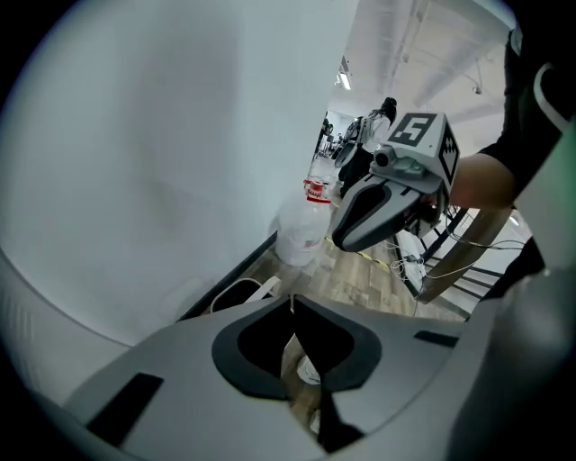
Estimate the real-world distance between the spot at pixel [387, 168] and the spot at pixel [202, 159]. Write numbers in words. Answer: thirty-six centimetres
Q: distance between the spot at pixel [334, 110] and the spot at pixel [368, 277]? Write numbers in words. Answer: five hundred ninety-six centimetres
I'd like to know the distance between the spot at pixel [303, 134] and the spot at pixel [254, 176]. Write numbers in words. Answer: thirty-nine centimetres
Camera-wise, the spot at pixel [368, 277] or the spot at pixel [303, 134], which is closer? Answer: the spot at pixel [303, 134]
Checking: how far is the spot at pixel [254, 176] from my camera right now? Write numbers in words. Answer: forty-seven centimetres
